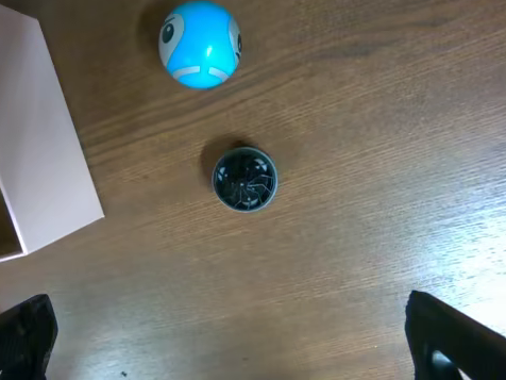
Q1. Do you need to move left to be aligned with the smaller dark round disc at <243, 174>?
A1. No

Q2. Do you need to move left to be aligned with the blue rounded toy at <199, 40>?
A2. Yes

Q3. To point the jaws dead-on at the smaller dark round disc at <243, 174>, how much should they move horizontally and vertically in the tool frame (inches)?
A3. 0.7 inches to the right / 1.3 inches down

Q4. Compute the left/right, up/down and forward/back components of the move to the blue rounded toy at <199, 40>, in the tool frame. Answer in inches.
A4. 0.6 inches to the left / 2.5 inches up / 6.9 inches forward

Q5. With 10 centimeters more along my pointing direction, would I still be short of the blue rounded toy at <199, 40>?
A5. Yes

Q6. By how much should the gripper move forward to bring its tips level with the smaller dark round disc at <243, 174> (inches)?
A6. 7.1 inches

